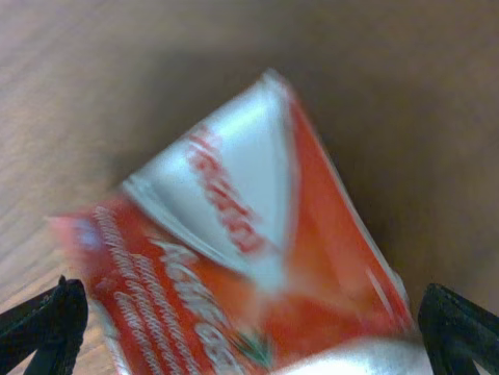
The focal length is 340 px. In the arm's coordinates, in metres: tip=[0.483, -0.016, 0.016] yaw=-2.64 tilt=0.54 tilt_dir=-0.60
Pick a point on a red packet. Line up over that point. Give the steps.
Red packet: pixel (238, 276)
Where the gripper would land: (251, 310)
Error right in the image: about -0.001 m
Error up in the image: about 0.012 m
Image right, in the arm's axes = (cos(yaw), sin(yaw)) = (cos(-2.64), sin(-2.64)) = (-0.877, -0.481)
Image up, in the arm's axes = (-sin(yaw), cos(yaw)) = (0.481, -0.877)
Move = error right * image right + error up * image up = -0.001 * (-0.877, -0.481) + 0.012 * (0.481, -0.877) = (0.007, -0.010) m
Target = tip + move = (0.483, -0.016) + (0.007, -0.010) = (0.490, -0.026) m
Distance to move = sqrt(0.007^2 + (-0.010)^2) = 0.012 m
Lined up before moving (within 0.02 m)? 0.012 < 0.02, so yes
